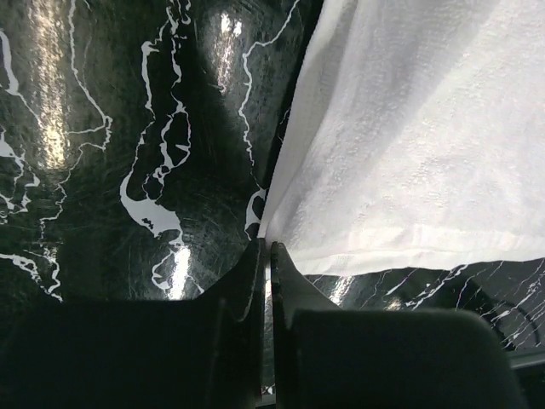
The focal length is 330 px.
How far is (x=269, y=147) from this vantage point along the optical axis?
0.465ft

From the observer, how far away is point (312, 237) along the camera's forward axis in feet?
0.56

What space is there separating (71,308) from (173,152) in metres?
0.10

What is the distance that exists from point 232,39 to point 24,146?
0.263 ft

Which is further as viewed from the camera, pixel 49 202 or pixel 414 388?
pixel 49 202

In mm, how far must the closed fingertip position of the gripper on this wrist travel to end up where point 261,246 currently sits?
15

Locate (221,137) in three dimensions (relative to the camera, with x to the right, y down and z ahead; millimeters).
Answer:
(-21, -28, 133)

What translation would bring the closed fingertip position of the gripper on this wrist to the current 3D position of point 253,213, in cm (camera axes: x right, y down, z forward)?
(-0.8, -1.7, 1.0)

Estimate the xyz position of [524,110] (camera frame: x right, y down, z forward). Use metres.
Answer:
(0.131, -0.051, 0.171)

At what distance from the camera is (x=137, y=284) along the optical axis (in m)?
0.16

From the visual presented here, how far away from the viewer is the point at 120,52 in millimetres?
105

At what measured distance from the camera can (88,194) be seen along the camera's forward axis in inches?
5.06

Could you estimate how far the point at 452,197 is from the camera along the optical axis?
0.630ft

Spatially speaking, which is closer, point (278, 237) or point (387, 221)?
point (278, 237)

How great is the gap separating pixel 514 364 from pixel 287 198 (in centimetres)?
47.2

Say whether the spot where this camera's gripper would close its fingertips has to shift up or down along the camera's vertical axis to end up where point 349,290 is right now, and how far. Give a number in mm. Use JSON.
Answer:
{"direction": "down", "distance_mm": 36}

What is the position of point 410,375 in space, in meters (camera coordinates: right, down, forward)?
(0.012, 0.015, 0.030)

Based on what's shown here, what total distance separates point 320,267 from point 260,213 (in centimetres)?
5.6

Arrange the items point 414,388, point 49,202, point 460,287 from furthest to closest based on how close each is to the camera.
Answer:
point 460,287 > point 49,202 > point 414,388

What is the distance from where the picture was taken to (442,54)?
5.40 inches

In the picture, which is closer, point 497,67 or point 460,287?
point 497,67

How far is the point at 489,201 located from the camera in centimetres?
20.6

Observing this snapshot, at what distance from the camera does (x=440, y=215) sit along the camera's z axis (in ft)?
0.65

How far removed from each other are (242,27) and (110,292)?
0.13 metres

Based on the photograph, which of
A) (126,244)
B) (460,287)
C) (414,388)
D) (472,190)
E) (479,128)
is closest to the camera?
(414,388)

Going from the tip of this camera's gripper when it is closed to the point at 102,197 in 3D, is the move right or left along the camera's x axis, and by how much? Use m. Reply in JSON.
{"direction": "left", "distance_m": 0.066}

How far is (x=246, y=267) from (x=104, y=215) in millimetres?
69
